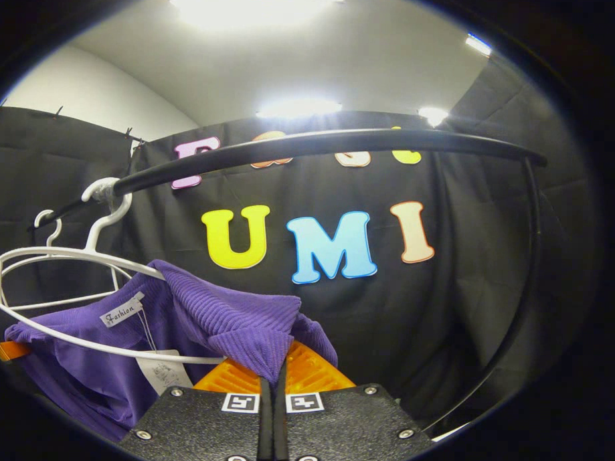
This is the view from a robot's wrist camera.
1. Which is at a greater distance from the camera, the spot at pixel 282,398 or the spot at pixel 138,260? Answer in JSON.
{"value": "spot at pixel 138,260"}
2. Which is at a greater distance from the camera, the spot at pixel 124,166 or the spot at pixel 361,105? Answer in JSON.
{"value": "spot at pixel 361,105"}
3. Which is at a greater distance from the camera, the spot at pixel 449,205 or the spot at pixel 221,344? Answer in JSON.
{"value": "spot at pixel 449,205"}
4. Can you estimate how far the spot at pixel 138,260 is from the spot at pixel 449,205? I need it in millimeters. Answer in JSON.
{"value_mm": 1508}
